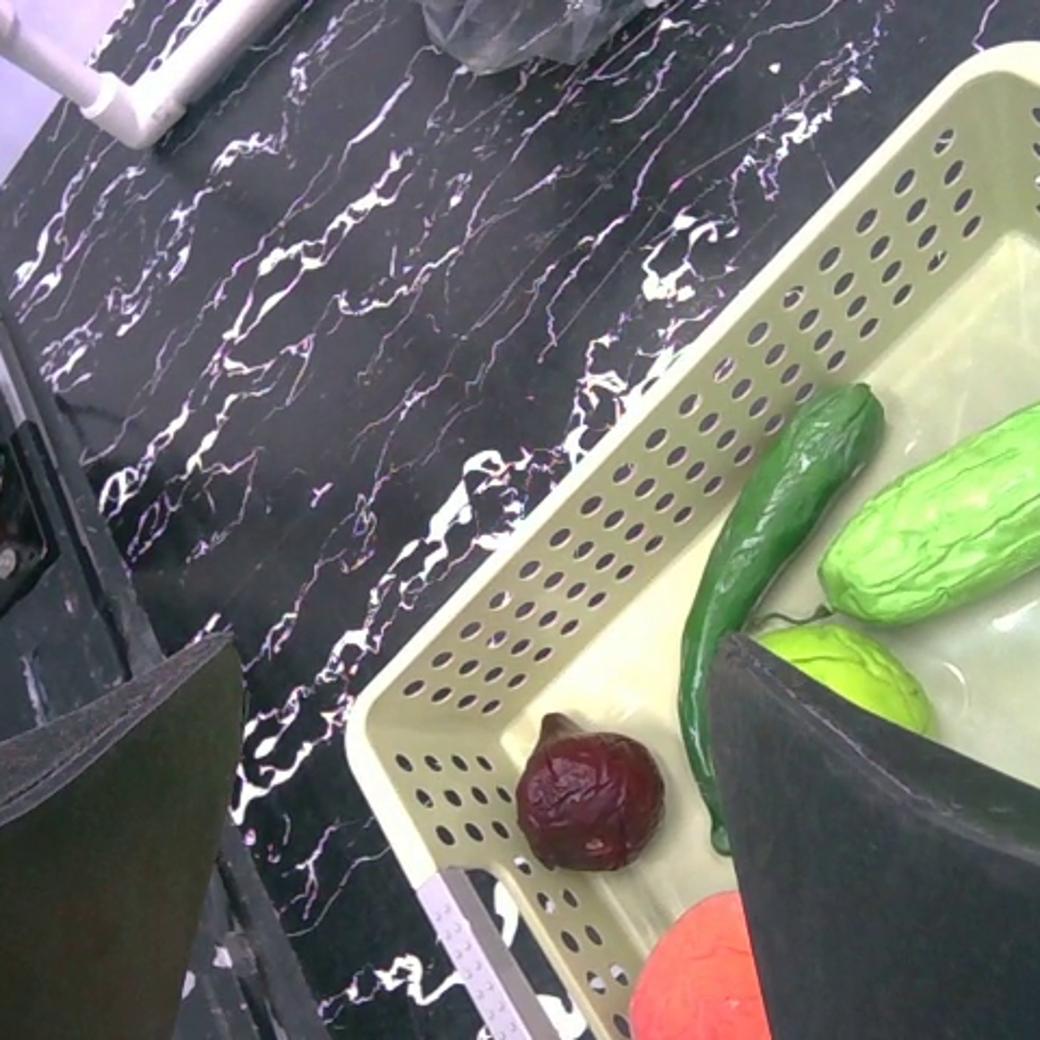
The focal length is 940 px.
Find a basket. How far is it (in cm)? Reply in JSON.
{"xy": [1002, 265], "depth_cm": 31.8}
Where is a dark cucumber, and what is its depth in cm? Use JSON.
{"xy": [817, 456], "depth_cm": 30.8}
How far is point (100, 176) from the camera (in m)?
0.687
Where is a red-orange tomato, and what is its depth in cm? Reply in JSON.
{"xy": [716, 995], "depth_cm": 25.5}
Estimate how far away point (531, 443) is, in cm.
41.2
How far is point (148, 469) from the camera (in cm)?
56.2
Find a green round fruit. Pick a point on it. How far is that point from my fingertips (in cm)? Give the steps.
Where the fingertips would meet: pixel (472, 650), depth: about 14.9 cm
Green round fruit: pixel (830, 651), depth: about 26.5 cm
Ahead = object depth - fingertip depth = 26.5 - 14.9 = 11.6 cm
Right of the fingertips: about 10.0 cm
Down from the fingertips: about 1.5 cm
Distance = sqrt(ahead^2 + right^2 + down^2) = sqrt(11.6^2 + 10.0^2 + 1.5^2) = 15.4 cm
